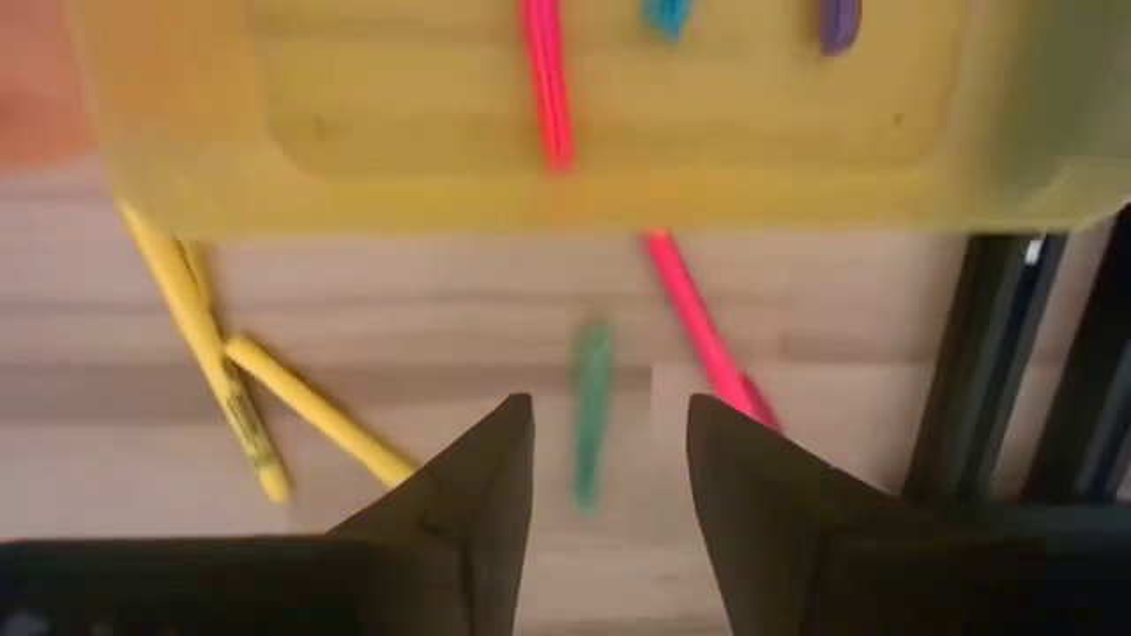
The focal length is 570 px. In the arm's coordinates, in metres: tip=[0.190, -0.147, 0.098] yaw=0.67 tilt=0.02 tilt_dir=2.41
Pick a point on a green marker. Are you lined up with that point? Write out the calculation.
Green marker: pixel (594, 338)
Spot straight below the gripper: (588, 270)
Gap right in the image ≈ 0.003 m
Gap up in the image ≈ -0.027 m
Image right, in the arm's axes = (cos(yaw), sin(yaw)) = (cos(0.67), sin(0.67)) = (0.784, 0.621)
Image up, in the arm's axes = (-sin(yaw), cos(yaw)) = (-0.621, 0.784)
Move = gap right * image right + gap up * image up = 0.003 * (0.784, 0.621) + (-0.027) * (-0.621, 0.784) = (0.019, -0.019) m
Target = tip + move = (0.190, -0.147) + (0.019, -0.019) = (0.209, -0.166) m
Distance to move = sqrt(0.019^2 + (-0.019)^2) = 0.027 m
Lined up (within 0.02 m)? 0.027 >= 0.02, so no
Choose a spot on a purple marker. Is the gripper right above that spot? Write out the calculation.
Purple marker: pixel (842, 27)
Spot straight below the gripper: (588, 270)
Gap right in the image ≈ 0.080 m
Gap up in the image ≈ 0.082 m
Image right, in the arm's axes = (cos(yaw), sin(yaw)) = (cos(0.67), sin(0.67)) = (0.784, 0.621)
Image up, in the arm's axes = (-sin(yaw), cos(yaw)) = (-0.621, 0.784)
Move = gap right * image right + gap up * image up = 0.080 * (0.784, 0.621) + 0.082 * (-0.621, 0.784) = (0.012, 0.114) m
Target = tip + move = (0.190, -0.147) + (0.012, 0.114) = (0.202, -0.033) m
Distance to move = sqrt(0.012^2 + 0.114^2) = 0.115 m
Lined up (within 0.02 m)? 0.115 >= 0.02, so no
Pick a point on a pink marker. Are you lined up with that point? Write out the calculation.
Pink marker: pixel (736, 389)
Spot straight below the gripper: (588, 270)
Gap right in the image ≈ 0.060 m
Gap up in the image ≈ -0.047 m
Image right, in the arm's axes = (cos(yaw), sin(yaw)) = (cos(0.67), sin(0.67)) = (0.784, 0.621)
Image up, in the arm's axes = (-sin(yaw), cos(yaw)) = (-0.621, 0.784)
Move = gap right * image right + gap up * image up = 0.060 * (0.784, 0.621) + (-0.047) * (-0.621, 0.784) = (0.076, 0.000) m
Target = tip + move = (0.190, -0.147) + (0.076, 0.000) = (0.266, -0.147) m
Distance to move = sqrt(0.076^2 + 0.000^2) = 0.076 m
Lined up (within 0.02 m)? 0.076 >= 0.02, so no
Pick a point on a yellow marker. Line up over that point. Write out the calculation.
Yellow marker: pixel (382, 460)
Spot straight below the gripper: (588, 270)
Gap right in the image ≈ -0.083 m
Gap up in the image ≈ -0.077 m
Image right, in the arm's axes = (cos(yaw), sin(yaw)) = (cos(0.67), sin(0.67)) = (0.784, 0.621)
Image up, in the arm's axes = (-sin(yaw), cos(yaw)) = (-0.621, 0.784)
Move = gap right * image right + gap up * image up = -0.083 * (0.784, 0.621) + (-0.077) * (-0.621, 0.784) = (-0.017, -0.112) m
Target = tip + move = (0.190, -0.147) + (-0.017, -0.112) = (0.173, -0.259) m
Distance to move = sqrt((-0.017)^2 + (-0.112)^2) = 0.113 m
Lined up before moving (within 0.02 m)? 0.113 >= 0.02, so no
